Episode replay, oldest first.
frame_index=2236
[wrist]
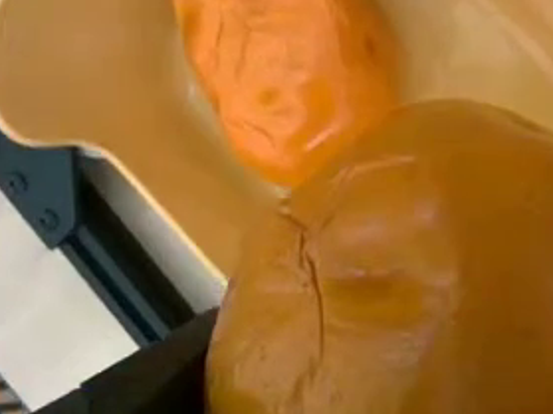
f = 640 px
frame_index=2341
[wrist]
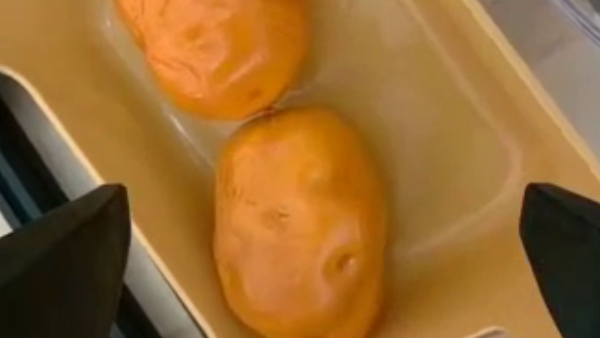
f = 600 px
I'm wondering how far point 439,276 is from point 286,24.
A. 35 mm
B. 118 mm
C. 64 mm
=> B
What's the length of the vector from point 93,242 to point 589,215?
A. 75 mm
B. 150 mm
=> A
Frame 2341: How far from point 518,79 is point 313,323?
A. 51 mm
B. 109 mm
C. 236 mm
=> B
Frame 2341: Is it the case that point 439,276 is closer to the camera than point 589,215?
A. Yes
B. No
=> B
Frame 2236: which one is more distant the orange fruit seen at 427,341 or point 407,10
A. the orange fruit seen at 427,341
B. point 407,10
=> B
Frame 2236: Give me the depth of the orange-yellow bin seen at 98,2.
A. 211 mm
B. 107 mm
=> A
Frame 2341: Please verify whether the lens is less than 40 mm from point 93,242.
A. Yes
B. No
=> B
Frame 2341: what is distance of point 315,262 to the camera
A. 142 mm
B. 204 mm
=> B
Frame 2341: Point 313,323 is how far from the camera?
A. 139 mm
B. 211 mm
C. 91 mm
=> B
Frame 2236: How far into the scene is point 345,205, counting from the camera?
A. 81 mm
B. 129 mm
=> A
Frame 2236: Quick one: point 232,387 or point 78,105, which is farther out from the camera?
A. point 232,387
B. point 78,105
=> B
